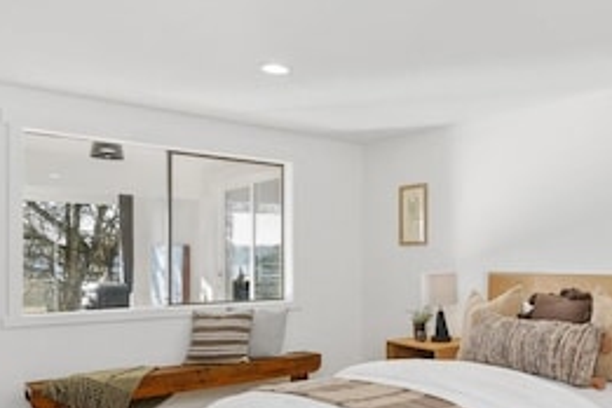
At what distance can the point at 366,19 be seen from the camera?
2.74 m

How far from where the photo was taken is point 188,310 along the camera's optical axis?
16.2ft

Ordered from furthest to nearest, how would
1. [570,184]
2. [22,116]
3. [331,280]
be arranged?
[331,280] → [22,116] → [570,184]

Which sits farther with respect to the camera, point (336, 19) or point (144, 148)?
point (144, 148)

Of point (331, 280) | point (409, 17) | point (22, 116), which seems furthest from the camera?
point (331, 280)

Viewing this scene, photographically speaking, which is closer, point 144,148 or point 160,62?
point 160,62

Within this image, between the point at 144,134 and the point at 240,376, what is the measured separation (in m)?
1.87

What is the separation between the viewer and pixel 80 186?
5.10m

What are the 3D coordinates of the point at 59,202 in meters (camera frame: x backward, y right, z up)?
(-5.01, -1.66, -0.03)

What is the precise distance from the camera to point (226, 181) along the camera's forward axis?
219 inches

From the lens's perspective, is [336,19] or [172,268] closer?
[336,19]

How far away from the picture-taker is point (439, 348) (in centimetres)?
403

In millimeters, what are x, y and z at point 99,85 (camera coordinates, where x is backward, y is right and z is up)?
(-4269, -1171, 707)

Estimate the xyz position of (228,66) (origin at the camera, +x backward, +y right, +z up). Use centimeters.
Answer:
(-361, -36, 74)

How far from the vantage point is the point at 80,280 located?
492 centimetres

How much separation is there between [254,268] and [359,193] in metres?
1.18

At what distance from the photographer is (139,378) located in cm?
415

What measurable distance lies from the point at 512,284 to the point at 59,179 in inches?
133

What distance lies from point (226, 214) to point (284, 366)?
151 centimetres

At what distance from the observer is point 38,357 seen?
446 cm

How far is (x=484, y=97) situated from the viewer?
383 cm

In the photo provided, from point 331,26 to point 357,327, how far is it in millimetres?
3420

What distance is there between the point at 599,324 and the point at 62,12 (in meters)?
2.96
